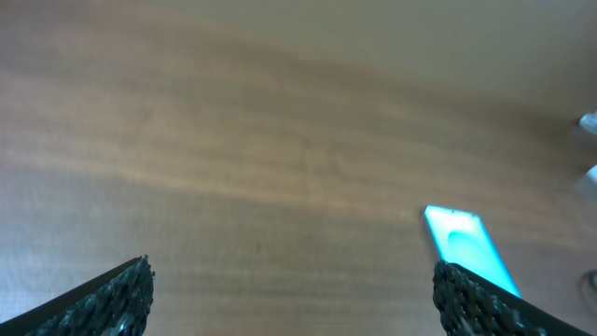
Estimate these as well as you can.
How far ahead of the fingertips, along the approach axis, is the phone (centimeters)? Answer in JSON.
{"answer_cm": 16}
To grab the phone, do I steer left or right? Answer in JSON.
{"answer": "right"}
